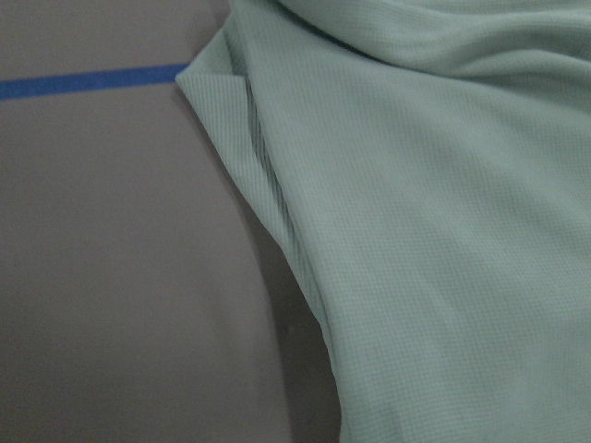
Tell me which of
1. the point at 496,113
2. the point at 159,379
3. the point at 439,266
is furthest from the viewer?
the point at 496,113

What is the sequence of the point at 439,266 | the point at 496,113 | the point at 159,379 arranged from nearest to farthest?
the point at 159,379, the point at 439,266, the point at 496,113

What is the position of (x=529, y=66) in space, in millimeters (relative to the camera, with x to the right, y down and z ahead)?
(128, -86, 235)

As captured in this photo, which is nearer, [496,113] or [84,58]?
[84,58]

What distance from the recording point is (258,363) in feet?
0.603

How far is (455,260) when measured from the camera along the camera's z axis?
0.199 m

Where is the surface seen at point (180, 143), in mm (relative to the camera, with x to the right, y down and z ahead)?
(-54, -37, 199)

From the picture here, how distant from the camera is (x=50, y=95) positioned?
0.194 metres

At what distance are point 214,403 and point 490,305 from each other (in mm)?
129

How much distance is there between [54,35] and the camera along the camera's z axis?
201mm

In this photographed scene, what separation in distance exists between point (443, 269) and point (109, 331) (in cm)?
14.8

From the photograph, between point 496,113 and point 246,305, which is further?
point 496,113

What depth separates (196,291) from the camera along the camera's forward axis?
0.186 m

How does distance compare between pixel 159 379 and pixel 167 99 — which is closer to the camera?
pixel 159 379

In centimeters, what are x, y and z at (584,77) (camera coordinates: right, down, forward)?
(16.0, -8.2, 23.7)

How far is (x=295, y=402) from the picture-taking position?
0.600ft

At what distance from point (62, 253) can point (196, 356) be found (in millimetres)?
71

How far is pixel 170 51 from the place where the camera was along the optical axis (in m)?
0.209

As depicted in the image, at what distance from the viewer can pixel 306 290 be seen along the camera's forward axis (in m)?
0.185

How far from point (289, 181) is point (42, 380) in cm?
12.9

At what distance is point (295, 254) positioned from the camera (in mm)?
189

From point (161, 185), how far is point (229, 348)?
0.256 ft

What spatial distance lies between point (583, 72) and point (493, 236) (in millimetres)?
115
